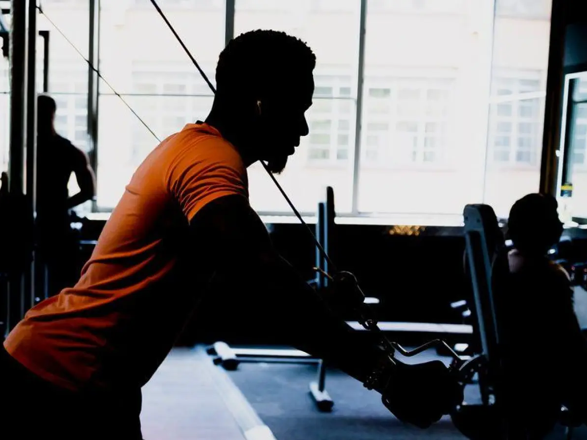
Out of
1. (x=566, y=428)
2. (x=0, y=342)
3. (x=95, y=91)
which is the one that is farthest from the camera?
(x=95, y=91)

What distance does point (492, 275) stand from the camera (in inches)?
101

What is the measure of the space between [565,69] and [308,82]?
447 centimetres

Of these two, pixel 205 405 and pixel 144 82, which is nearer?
pixel 205 405

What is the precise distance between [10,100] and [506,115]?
399 cm

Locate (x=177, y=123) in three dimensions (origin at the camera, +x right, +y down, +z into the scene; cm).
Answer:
(-87, -72, 591)

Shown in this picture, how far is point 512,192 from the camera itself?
226 inches

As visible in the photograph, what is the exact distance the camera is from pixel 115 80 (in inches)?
230

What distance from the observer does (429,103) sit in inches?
241

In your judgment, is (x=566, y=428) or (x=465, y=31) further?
(x=465, y=31)

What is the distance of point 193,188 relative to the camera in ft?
3.55

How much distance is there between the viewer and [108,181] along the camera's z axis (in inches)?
229

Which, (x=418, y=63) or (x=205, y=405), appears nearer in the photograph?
(x=205, y=405)

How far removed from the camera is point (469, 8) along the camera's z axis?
19.9 ft

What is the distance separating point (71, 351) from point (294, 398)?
3.17m

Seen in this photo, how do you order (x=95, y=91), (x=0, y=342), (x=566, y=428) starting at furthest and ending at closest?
(x=95, y=91) → (x=566, y=428) → (x=0, y=342)

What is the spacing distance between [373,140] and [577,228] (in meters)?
1.77

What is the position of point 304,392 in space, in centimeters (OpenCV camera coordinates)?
(6, 97, 440)

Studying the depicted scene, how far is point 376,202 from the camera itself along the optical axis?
6145mm

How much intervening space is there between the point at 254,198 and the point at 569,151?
2284 mm

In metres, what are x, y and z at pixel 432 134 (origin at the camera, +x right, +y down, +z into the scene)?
(1.10, -0.68, 6.19)

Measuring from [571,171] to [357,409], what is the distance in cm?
239

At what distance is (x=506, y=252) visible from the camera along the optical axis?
2572 millimetres
